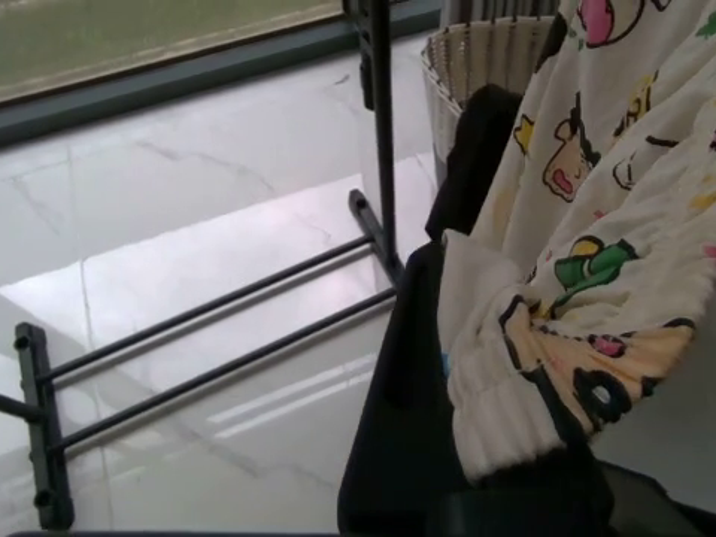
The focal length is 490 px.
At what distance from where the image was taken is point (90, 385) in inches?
38.34

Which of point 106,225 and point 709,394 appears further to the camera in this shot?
point 106,225

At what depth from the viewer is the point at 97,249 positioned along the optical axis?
1131mm

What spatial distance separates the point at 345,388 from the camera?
36.95 inches

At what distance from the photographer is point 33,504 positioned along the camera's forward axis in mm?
868

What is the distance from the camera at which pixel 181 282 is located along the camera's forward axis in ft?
3.53

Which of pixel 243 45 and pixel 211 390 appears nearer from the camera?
pixel 211 390

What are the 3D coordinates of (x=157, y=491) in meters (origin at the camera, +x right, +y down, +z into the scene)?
(-0.348, 0.389, 0.871)

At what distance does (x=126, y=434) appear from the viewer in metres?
0.92

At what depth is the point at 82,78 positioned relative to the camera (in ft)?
4.22

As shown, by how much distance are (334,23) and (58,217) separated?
0.88m

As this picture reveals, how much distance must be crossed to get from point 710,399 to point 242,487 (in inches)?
35.08

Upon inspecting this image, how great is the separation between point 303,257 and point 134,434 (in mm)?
467

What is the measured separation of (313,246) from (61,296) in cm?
53.8

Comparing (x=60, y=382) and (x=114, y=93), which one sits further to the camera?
(x=114, y=93)

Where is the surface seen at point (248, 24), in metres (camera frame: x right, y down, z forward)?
(-0.292, -0.652, 1.325)

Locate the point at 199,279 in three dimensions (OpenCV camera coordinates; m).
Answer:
(-0.340, 0.025, 1.077)

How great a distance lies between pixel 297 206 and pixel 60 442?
646 mm

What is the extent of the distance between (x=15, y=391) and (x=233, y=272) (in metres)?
0.46

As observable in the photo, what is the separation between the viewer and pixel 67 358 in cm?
100.7

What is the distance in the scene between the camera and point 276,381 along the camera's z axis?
95.4 centimetres
